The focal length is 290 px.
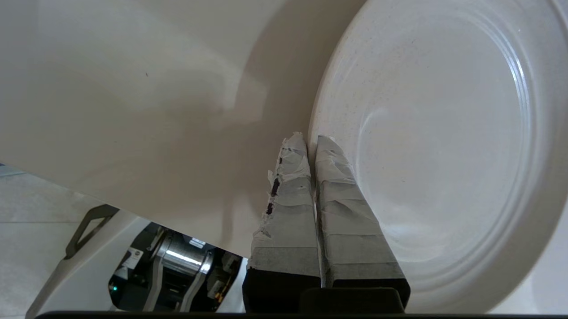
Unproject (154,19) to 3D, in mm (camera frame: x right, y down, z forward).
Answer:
(-58, -62, 131)

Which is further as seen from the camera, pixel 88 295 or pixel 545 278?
pixel 88 295

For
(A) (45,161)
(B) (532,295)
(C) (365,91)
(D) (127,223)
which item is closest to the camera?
(A) (45,161)

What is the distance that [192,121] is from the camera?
0.145m

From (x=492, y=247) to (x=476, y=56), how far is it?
0.124 m

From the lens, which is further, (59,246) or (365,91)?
(59,246)

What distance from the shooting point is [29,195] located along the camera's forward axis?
2.967 ft

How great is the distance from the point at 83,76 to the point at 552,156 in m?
0.272

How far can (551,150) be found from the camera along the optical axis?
18.9cm

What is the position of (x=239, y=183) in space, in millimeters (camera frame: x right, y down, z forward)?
(-24, 13, 159)

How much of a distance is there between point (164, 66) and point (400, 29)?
0.122 m

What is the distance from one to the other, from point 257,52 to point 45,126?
0.329 ft

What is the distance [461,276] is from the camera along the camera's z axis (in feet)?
0.601

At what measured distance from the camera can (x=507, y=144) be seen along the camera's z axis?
196 mm

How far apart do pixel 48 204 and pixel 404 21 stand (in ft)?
3.734

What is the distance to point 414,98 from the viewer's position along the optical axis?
172 millimetres

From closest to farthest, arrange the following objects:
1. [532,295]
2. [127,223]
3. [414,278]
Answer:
[414,278]
[532,295]
[127,223]

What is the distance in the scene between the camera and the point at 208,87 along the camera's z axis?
14.3 cm

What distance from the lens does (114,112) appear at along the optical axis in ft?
0.438

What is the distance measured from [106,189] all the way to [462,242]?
21.3 centimetres

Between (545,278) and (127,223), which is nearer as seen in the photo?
(545,278)

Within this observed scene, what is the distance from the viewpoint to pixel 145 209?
146 millimetres

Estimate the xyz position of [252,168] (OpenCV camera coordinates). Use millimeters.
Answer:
(-17, 5, 159)
